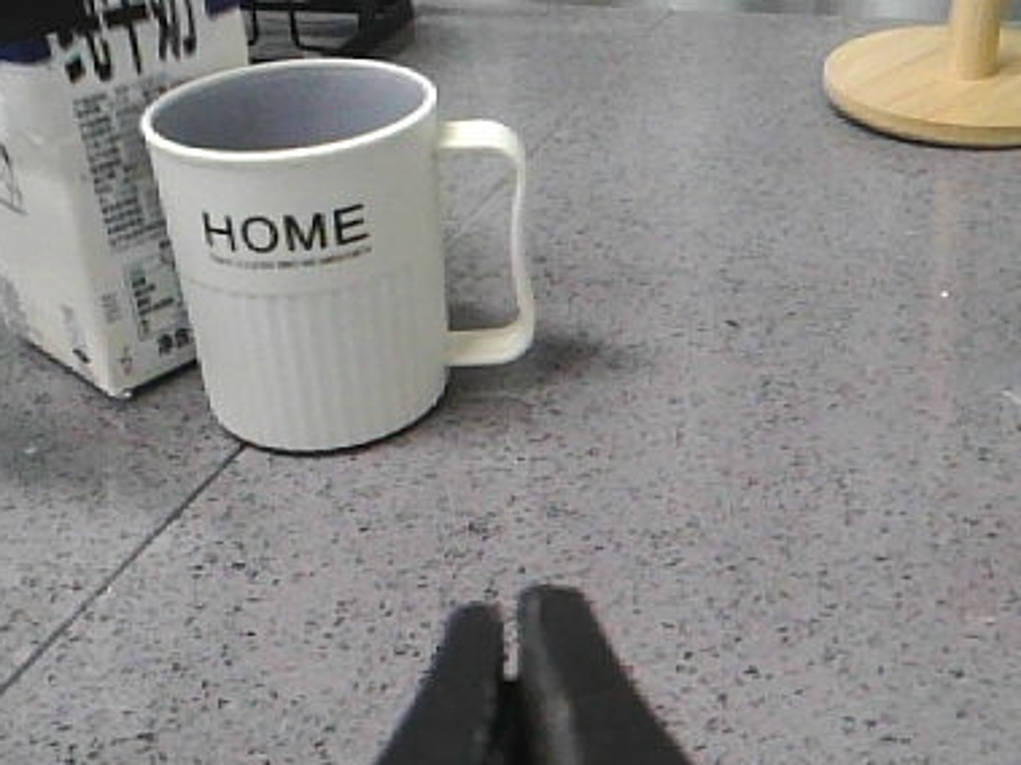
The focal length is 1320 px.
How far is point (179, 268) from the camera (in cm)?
38.3
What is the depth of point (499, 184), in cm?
56.6
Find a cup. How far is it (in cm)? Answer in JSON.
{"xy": [316, 257], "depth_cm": 35.9}
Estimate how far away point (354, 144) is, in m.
0.348
